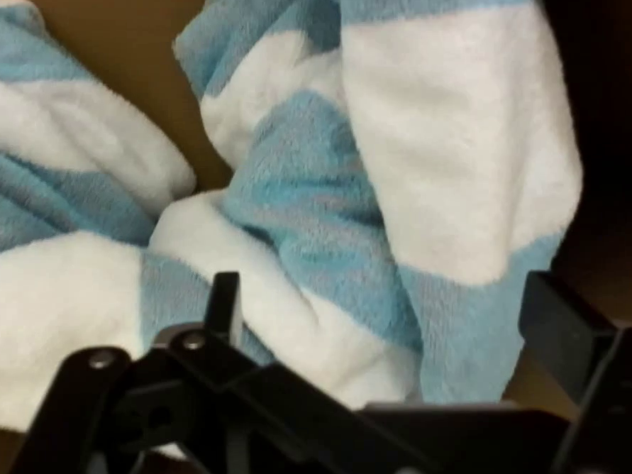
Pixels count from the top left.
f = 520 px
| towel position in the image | <312, 213> |
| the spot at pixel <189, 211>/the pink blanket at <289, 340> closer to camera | pink blanket not visible |
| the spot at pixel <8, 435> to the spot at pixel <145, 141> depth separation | 4.2 in |
